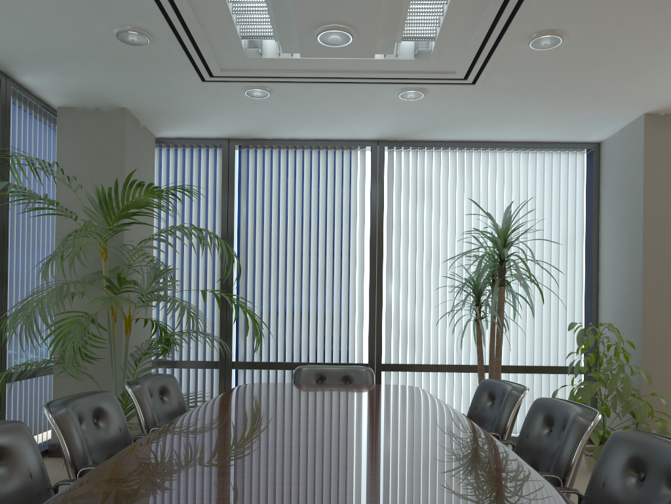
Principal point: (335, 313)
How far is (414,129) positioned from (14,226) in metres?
3.60

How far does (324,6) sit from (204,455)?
232cm

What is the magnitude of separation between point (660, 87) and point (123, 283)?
4.25 meters

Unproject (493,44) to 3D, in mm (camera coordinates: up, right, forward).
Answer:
(1747, 1028, 3754)

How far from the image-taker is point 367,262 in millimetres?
6002

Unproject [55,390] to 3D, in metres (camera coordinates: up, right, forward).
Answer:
(-0.67, -2.43, 5.02)

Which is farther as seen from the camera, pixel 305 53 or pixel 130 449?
pixel 305 53

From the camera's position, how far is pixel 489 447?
7.41ft

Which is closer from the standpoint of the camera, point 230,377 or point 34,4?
point 34,4

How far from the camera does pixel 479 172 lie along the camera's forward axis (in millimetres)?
5931

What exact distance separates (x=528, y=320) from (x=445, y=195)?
1.54 m

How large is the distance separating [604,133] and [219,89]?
3.63 metres

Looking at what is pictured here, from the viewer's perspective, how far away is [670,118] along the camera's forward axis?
4.99 m

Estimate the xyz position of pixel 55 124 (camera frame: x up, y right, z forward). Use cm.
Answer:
(173, -257, 530)

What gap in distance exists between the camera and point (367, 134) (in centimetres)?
568

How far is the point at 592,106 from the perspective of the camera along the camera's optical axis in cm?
485

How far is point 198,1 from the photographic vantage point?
331cm

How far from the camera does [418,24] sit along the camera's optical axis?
3.57 metres

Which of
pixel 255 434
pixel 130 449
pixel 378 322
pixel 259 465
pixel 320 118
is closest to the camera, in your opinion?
pixel 259 465

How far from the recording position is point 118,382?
16.5 ft

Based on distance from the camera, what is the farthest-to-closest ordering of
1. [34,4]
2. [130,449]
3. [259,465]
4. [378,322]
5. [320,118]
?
[378,322]
[320,118]
[34,4]
[130,449]
[259,465]

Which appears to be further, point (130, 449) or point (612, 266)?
point (612, 266)

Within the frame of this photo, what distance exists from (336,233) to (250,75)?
80.0 inches
